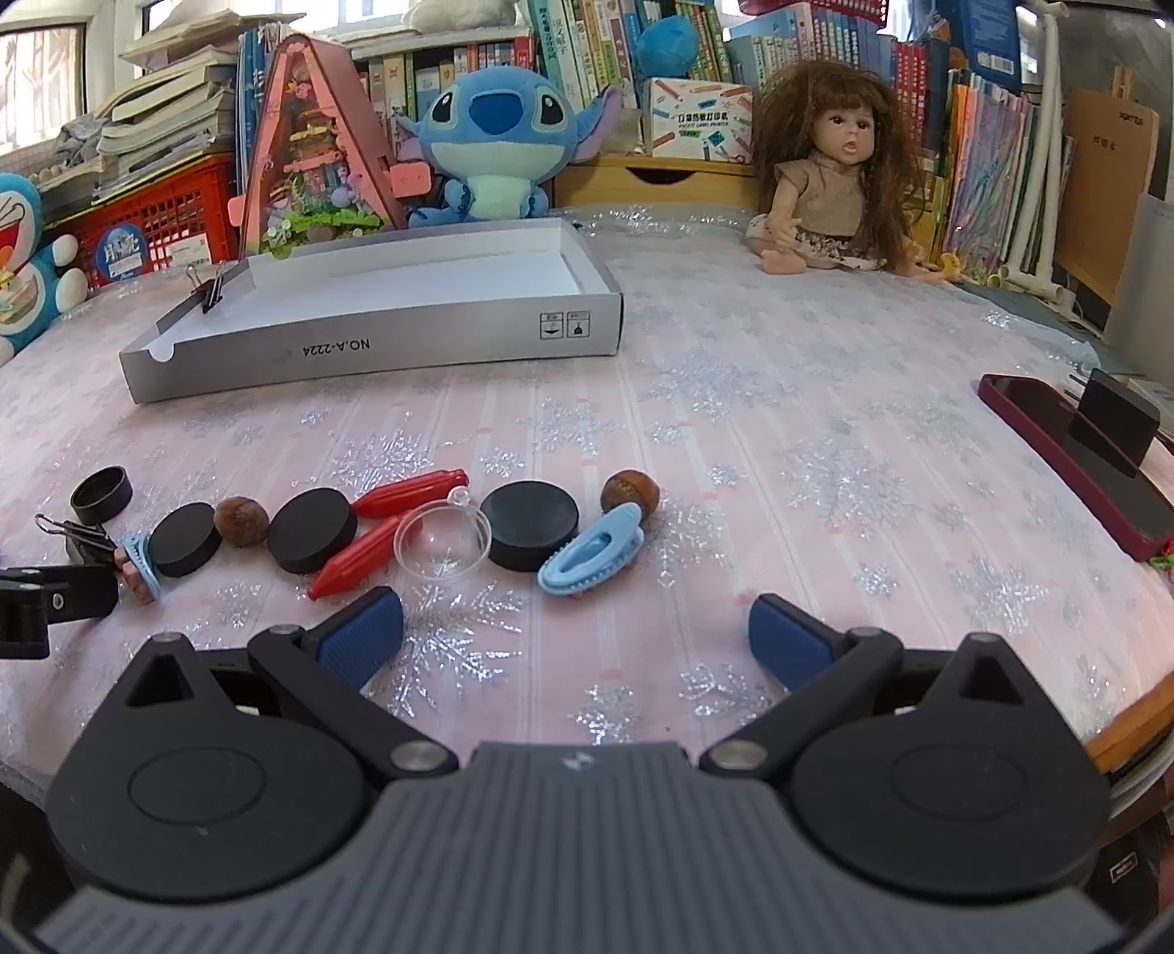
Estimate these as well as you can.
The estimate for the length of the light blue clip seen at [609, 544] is 3.6 cm.
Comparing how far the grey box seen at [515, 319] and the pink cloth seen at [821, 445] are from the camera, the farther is the grey box.
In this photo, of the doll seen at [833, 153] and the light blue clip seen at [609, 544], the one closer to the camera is the light blue clip.
